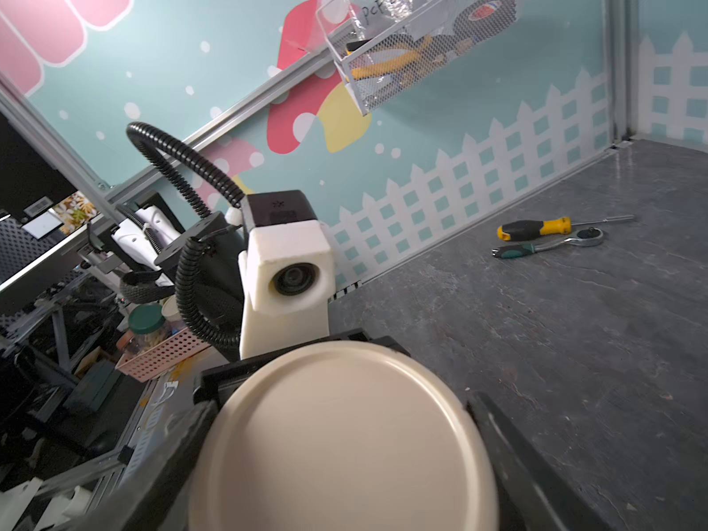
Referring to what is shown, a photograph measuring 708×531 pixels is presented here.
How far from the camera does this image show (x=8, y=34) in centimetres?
44.3

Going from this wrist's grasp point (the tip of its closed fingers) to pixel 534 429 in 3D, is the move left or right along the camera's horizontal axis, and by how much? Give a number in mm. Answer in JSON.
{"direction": "right", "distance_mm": 210}

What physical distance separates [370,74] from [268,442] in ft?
1.544

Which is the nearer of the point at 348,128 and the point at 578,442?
the point at 578,442

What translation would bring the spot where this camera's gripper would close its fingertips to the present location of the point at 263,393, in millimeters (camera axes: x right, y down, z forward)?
(-23, -10, -2)

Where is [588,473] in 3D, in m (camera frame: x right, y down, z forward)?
(0.229, 0.190, 0.315)

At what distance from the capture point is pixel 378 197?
2.232ft

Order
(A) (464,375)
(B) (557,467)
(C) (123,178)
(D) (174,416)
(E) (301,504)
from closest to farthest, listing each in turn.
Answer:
(E) (301,504)
(B) (557,467)
(A) (464,375)
(C) (123,178)
(D) (174,416)

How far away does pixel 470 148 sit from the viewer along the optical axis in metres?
0.660

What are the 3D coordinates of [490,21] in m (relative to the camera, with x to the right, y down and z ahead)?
(0.193, -0.327, 0.432)

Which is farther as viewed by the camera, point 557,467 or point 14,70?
point 14,70

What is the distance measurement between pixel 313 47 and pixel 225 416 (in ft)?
1.959

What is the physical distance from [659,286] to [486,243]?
0.248 metres

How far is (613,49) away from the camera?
1.949 feet

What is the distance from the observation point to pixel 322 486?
79 mm

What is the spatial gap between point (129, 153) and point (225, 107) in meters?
0.215

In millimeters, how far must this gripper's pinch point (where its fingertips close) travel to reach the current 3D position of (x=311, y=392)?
12

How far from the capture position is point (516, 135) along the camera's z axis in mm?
661

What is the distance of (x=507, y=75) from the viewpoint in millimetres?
600

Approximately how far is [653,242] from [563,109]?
0.340 m

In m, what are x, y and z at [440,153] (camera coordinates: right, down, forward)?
(0.183, -0.227, 0.654)

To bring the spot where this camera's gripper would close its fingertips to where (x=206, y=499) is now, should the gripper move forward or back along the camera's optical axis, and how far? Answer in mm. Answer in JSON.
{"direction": "back", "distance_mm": 23}

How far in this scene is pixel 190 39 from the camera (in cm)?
48.7

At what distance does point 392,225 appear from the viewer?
2.366 feet

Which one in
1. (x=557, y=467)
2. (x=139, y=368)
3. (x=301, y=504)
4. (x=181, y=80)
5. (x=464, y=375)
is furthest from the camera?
(x=139, y=368)

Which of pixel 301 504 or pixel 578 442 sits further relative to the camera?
pixel 578 442

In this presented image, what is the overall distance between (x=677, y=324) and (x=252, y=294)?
19.11 inches
